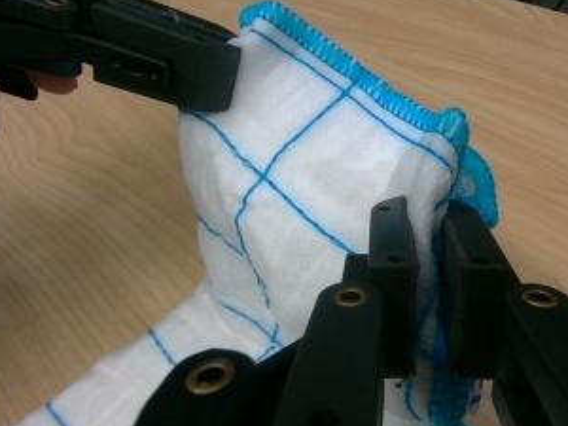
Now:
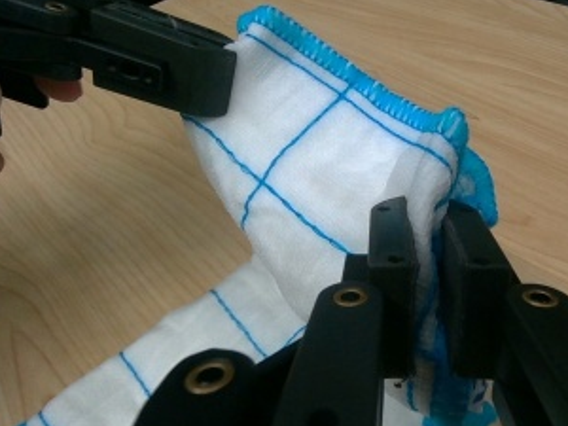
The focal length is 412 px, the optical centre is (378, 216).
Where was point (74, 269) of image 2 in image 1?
[9, 304]
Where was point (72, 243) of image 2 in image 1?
[9, 274]
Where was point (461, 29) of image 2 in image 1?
[428, 32]
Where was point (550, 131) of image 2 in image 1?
[514, 145]
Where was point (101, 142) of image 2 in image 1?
[46, 161]
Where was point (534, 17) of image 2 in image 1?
[504, 19]
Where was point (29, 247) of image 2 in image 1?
out of view
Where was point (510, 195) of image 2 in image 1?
hidden
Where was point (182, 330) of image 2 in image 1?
[116, 375]
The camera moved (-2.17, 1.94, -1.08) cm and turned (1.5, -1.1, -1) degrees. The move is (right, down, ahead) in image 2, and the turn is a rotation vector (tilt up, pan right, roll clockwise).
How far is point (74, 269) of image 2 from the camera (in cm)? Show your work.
In image 1: (9, 304)
Lens distortion: small
Corrected for the turn = (9, 304) rotated by (-1.5, 1.1, 1) degrees = (19, 307)
Parallax in x = 19 − 74 = -55 px
Pixels from centre = 19 − 378 = -359 px
Depth = (focal length × move right − pixels from centre × move ahead) / parallax = (412 × (-2.17) − (-359) × (-1.08)) / (-55) = (-894.04 − 387.72) / (-55) = -1281.76 / (-55) = 23.3 cm
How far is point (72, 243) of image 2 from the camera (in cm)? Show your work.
In image 1: (9, 274)
Lens distortion: small
Corrected for the turn = (9, 274) rotated by (-1.5, 1.1, 1) degrees = (21, 278)
Parallax in x = 21 − 72 = -51 px
Pixels from centre = 21 − 378 = -357 px
Depth = (focal length × move right − pixels from centre × move ahead) / parallax = (412 × (-2.17) − (-357) × (-1.08)) / (-51) = (-894.04 − 385.56) / (-51) = -1279.6 / (-51) = 25.1 cm
